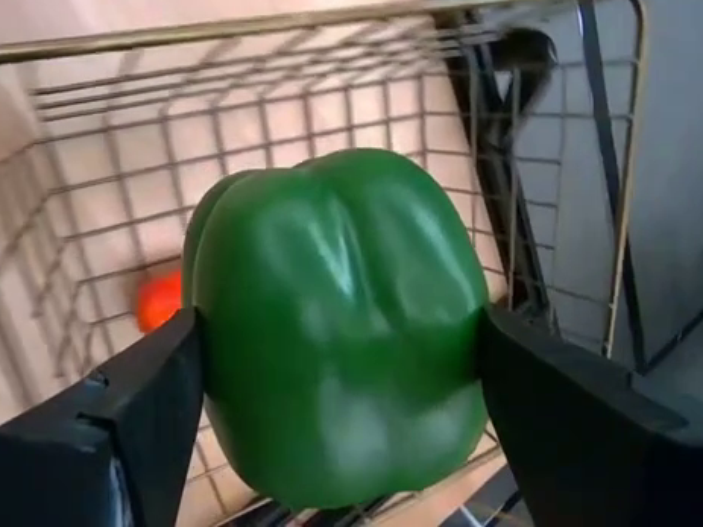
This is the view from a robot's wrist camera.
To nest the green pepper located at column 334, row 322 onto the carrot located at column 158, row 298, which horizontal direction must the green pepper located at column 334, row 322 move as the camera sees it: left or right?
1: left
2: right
1
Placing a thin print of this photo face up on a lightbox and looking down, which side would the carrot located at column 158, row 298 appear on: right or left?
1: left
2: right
1
